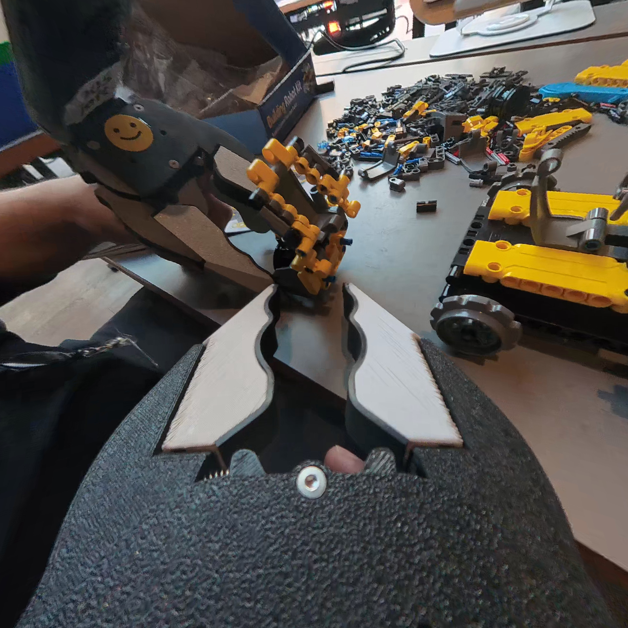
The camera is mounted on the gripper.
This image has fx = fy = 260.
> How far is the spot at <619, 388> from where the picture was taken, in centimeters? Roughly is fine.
12 centimeters
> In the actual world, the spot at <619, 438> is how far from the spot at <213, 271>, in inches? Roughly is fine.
9 inches
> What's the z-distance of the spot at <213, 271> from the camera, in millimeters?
175 millimeters
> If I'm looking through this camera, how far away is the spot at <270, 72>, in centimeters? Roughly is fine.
38 centimeters
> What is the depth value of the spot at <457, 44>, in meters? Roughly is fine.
0.47 meters
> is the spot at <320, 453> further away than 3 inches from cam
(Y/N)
Y
